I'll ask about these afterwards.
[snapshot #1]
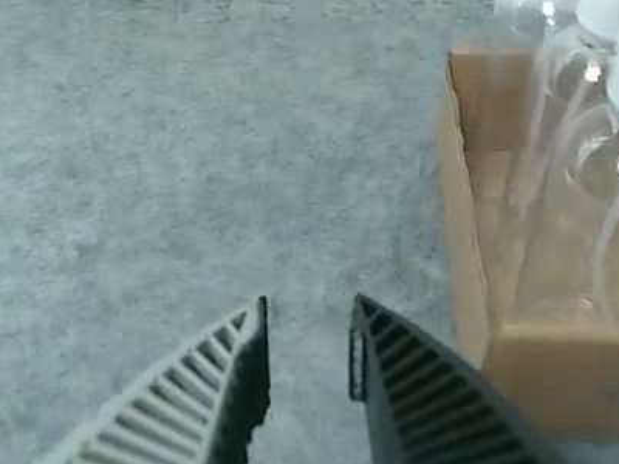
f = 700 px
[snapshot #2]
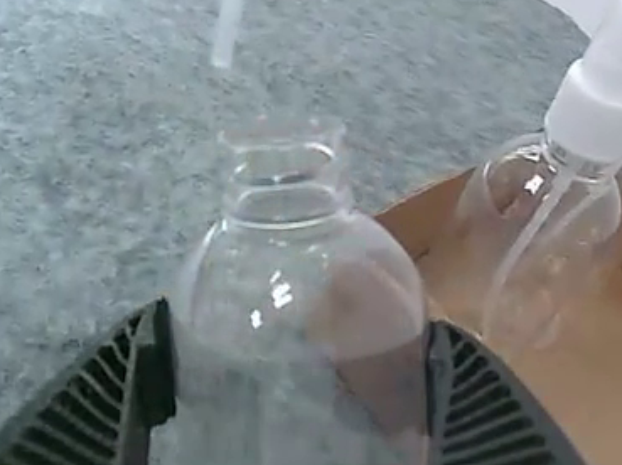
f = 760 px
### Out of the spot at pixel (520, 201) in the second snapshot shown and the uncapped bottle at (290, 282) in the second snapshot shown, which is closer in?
Depth-wise, of the spot at pixel (520, 201) in the second snapshot shown and the uncapped bottle at (290, 282) in the second snapshot shown, the nearer is the uncapped bottle at (290, 282) in the second snapshot shown.

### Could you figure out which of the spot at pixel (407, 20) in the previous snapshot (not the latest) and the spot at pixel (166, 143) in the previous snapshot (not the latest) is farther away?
Of the spot at pixel (407, 20) in the previous snapshot (not the latest) and the spot at pixel (166, 143) in the previous snapshot (not the latest), the one sitting further away is the spot at pixel (407, 20) in the previous snapshot (not the latest).

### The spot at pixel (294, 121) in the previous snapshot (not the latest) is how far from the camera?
The spot at pixel (294, 121) in the previous snapshot (not the latest) has a depth from the camera of 31.6 cm.

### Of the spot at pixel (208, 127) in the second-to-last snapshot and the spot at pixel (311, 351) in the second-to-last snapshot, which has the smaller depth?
Measured from the camera, the closer of the spot at pixel (208, 127) in the second-to-last snapshot and the spot at pixel (311, 351) in the second-to-last snapshot is the spot at pixel (311, 351) in the second-to-last snapshot.

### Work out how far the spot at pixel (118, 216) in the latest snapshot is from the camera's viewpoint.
The camera's distance to the spot at pixel (118, 216) in the latest snapshot comes out to 27.8 cm.

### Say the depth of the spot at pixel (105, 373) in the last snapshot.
Looking through the camera, the spot at pixel (105, 373) in the last snapshot is about 11.1 cm away.

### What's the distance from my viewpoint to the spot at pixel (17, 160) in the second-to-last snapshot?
Measured from the camera, the spot at pixel (17, 160) in the second-to-last snapshot is 29.3 cm away.

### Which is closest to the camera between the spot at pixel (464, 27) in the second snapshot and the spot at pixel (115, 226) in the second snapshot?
Weighing the spot at pixel (464, 27) in the second snapshot against the spot at pixel (115, 226) in the second snapshot for camera distance, the nearer is the spot at pixel (115, 226) in the second snapshot.

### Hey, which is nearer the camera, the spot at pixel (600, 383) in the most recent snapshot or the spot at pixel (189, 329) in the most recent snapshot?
Comparing the spot at pixel (600, 383) in the most recent snapshot and the spot at pixel (189, 329) in the most recent snapshot, the smaller distance from the camera belongs to the spot at pixel (189, 329) in the most recent snapshot.

